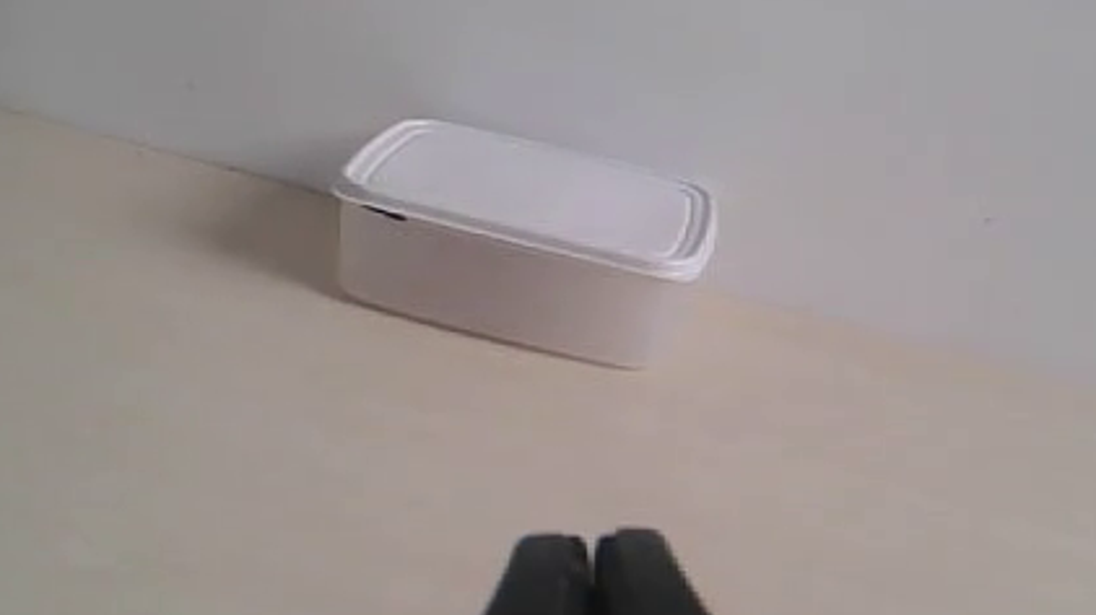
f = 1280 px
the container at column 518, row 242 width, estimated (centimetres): 17
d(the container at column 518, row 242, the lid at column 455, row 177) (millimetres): 66
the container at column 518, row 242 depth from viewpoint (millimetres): 607
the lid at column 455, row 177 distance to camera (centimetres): 65
